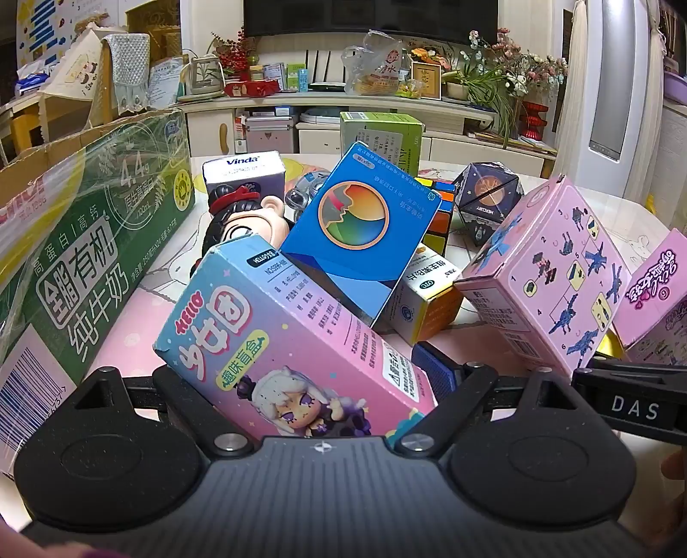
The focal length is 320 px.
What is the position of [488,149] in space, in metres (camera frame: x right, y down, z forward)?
(0.583, -0.497, 1.022)

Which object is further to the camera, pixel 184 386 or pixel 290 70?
pixel 290 70

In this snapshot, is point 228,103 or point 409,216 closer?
point 409,216

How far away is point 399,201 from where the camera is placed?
0.420 ft

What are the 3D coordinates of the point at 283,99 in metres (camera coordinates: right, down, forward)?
(-0.199, -0.746, 1.146)

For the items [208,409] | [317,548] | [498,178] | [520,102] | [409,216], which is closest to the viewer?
[317,548]

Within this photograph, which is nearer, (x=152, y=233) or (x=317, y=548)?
(x=317, y=548)

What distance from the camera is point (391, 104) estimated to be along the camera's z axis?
1087mm

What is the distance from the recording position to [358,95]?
3.742 ft

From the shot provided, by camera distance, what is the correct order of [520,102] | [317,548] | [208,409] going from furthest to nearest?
[520,102] > [208,409] > [317,548]

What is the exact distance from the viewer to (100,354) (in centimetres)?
15.6

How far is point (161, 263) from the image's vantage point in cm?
22.6

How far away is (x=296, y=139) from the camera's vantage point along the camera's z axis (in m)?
1.25

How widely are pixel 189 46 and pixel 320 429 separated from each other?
1617mm

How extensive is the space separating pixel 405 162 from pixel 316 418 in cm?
24.2

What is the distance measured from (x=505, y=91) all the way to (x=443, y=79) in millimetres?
277

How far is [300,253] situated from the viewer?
0.12m

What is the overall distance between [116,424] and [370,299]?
9.9 centimetres

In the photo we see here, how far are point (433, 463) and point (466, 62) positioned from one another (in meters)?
1.49

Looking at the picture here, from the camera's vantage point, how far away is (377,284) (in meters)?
0.13

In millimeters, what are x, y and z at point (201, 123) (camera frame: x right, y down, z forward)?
(-601, -731, 1257)

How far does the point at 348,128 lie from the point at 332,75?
129.3cm

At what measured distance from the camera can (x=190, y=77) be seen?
3.774ft
